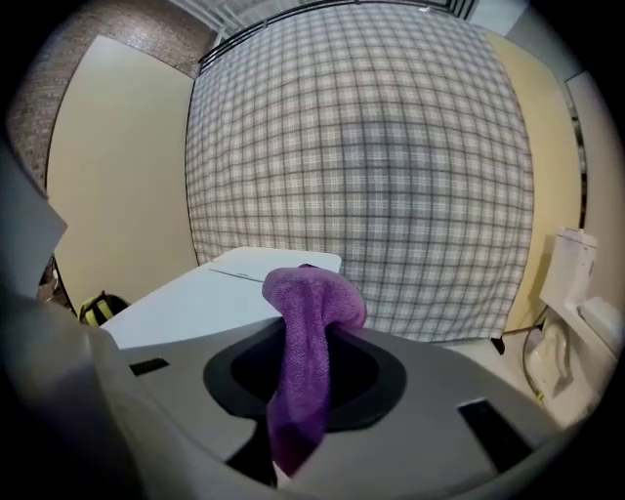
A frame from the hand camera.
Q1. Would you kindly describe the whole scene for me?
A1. A purple cloth is at the grey and black gripper in the foreground, with a flat white surface just beyond it. A large grey and white checked sheet hangs behind, with pale yellow panels on either side. White fixtures that look like part of a toilet are at the right, and a black and yellow item is at the lower left.

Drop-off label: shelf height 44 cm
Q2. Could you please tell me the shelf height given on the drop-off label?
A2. The shelf height on the label is 44 cm.

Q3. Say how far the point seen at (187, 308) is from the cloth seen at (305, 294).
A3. 288 millimetres.

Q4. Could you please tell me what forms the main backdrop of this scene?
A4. A large checked fabric sheet.

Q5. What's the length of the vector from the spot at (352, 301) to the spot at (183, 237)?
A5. 1198 millimetres.

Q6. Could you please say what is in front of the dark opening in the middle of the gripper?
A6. A purple cloth is in front of the gripper's dark opening.

